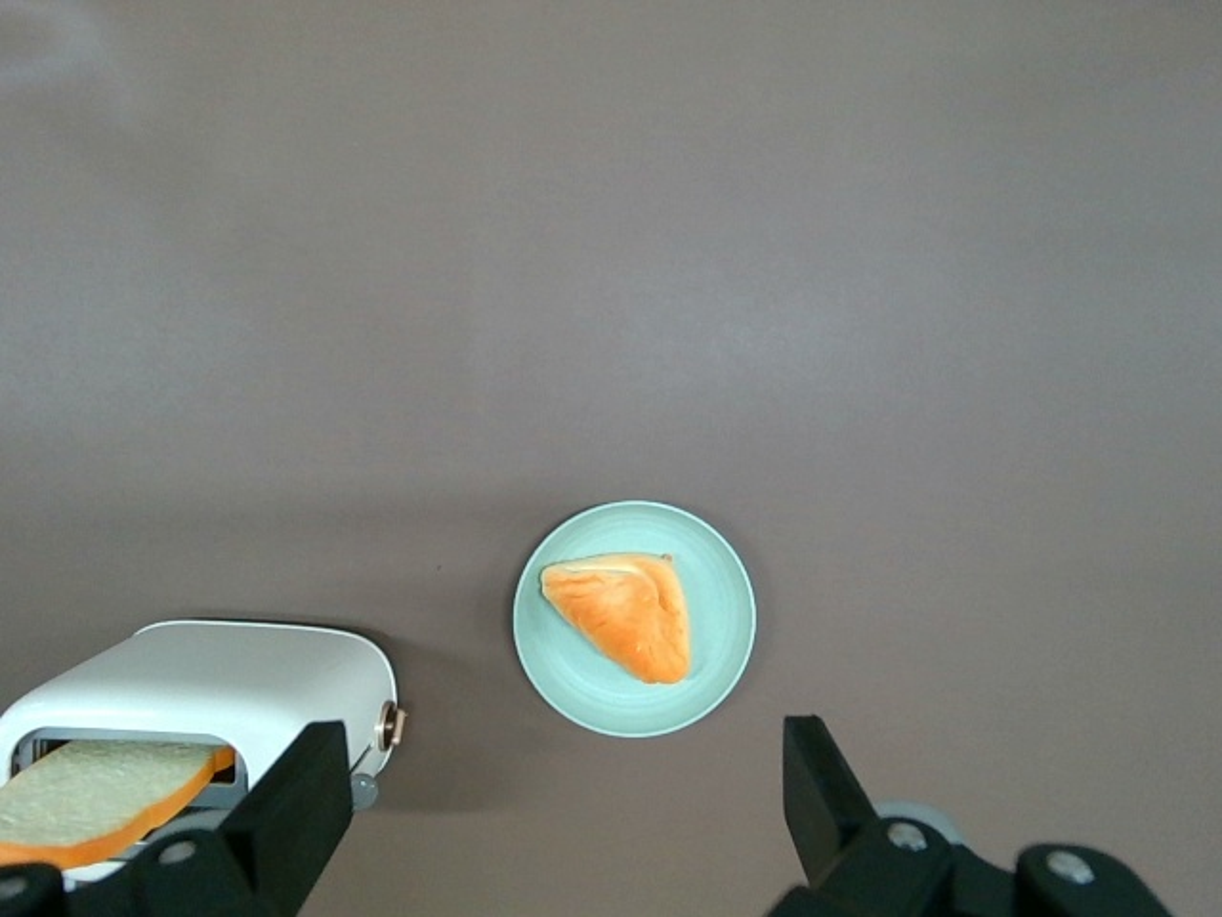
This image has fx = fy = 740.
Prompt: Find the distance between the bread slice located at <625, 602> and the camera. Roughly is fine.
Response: I'd say 59 centimetres.

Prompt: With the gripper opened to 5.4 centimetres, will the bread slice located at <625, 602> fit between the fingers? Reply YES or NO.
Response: NO

